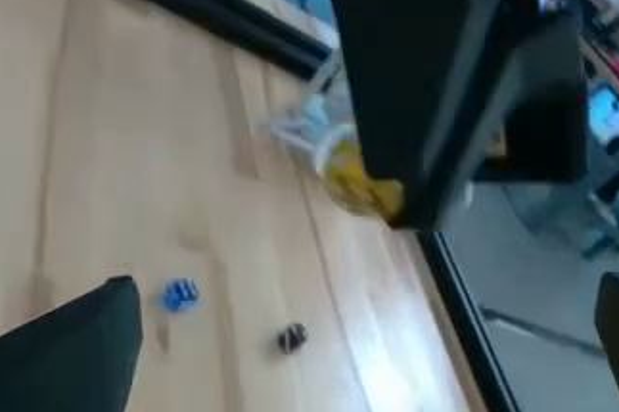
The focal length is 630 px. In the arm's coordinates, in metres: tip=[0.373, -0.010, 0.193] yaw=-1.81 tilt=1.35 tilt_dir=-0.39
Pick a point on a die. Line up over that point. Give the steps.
Die: at (294, 338)
Where the gripper would land: below the image
Error right in the image ≈ 0.095 m
Error up in the image ≈ 0.191 m
Image right, in the arm's axes = (cos(yaw), sin(yaw)) = (cos(-1.81), sin(-1.81)) = (-0.237, -0.972)
Image up, in the arm's axes = (-sin(yaw), cos(yaw)) = (0.972, -0.237)
Move = error right × image right + error up × image up = 0.095 × (-0.237, -0.972) + 0.191 × (0.972, -0.237) = (0.163, -0.138) m
Target = tip + move = (0.373, -0.010) + (0.163, -0.138) = (0.536, -0.148) m
Distance to move = √(0.163² + (-0.138)²) = 0.214 m
Already lined up (within 0.02 m)? 0.214 ≥ 0.02, so no
